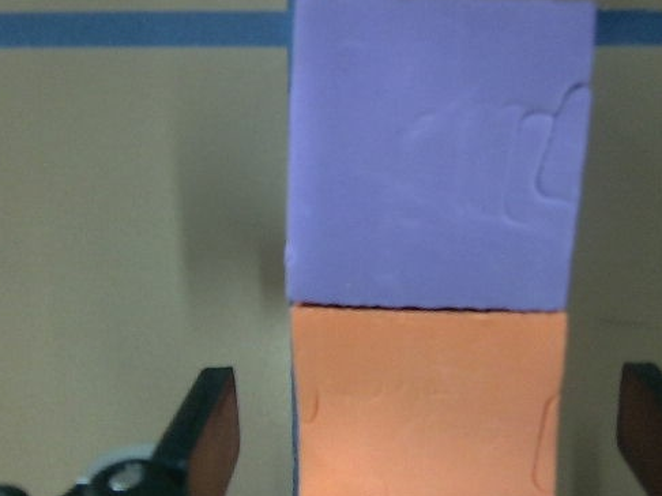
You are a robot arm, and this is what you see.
- Which of these two is further from the camera: pixel (215, 94), pixel (548, 455)?
a) pixel (548, 455)
b) pixel (215, 94)
- b) pixel (215, 94)
- Need the farther of pixel (536, 190) and pixel (583, 255) from the camera.
a) pixel (536, 190)
b) pixel (583, 255)
- b) pixel (583, 255)
- Between pixel (575, 10) and pixel (638, 493), which is at greater depth?
a) pixel (575, 10)
b) pixel (638, 493)
- b) pixel (638, 493)
